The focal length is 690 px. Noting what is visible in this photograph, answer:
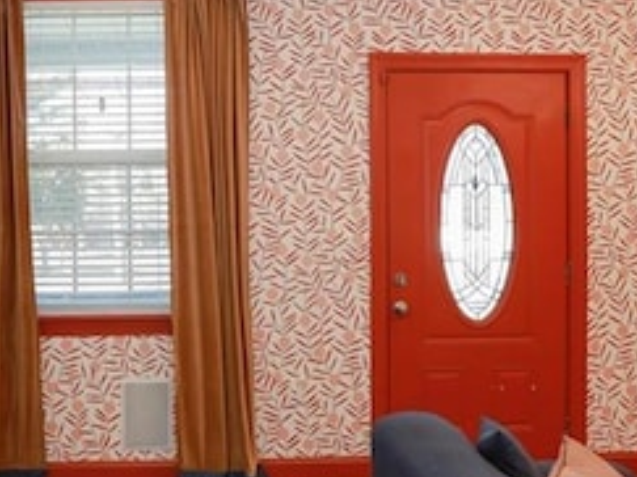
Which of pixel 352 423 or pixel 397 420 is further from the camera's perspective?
pixel 352 423

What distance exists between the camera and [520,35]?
3.85 meters

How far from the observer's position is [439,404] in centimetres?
382

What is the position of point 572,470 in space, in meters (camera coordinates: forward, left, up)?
(1.99, -0.65, -0.62)

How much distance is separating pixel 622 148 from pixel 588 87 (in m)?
0.37

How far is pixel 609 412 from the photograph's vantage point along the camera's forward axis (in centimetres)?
401

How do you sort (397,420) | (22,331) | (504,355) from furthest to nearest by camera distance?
(504,355), (22,331), (397,420)

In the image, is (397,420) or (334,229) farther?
(334,229)

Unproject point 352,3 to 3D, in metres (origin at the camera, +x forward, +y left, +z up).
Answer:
(3.67, -0.15, 1.22)

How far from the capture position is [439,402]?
150 inches

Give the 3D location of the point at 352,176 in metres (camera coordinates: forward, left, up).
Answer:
(3.68, -0.15, 0.32)

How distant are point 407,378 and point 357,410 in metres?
0.31

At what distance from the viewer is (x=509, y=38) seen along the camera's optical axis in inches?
151

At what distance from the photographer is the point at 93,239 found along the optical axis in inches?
138

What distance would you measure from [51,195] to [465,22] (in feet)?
7.69

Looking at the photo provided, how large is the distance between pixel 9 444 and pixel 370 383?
1869 millimetres

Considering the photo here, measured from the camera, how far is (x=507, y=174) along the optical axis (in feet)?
12.8

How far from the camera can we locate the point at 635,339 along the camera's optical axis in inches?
158

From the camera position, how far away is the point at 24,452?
3277 mm

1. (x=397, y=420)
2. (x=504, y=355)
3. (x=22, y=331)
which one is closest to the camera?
(x=397, y=420)

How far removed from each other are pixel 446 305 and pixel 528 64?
133cm

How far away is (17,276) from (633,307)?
10.6 feet
